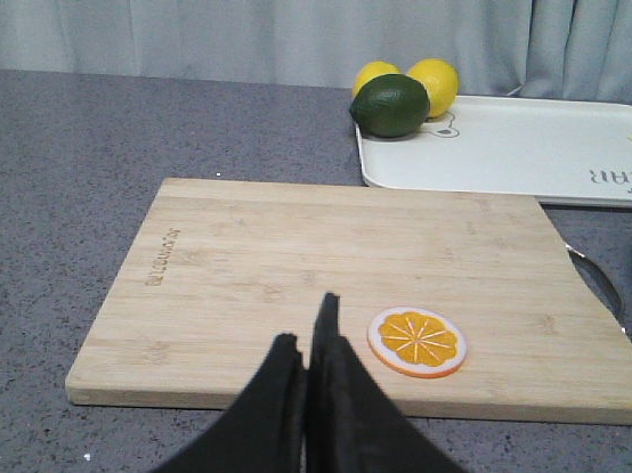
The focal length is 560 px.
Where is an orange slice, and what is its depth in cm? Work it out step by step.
Location: (413, 341)
Opposite edges: (370, 326), (463, 357)
Size in the image = √((463 - 370)² + (357 - 326)²) = 98 px
Real size ≈ 5.7 cm
Depth = focal length × real size / size in the image = 560 × 5.7 / 98 = 32.6 cm
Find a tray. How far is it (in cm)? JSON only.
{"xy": [565, 153], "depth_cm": 61.5}
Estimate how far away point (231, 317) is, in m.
0.346
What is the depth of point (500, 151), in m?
0.612
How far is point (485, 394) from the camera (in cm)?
30.6
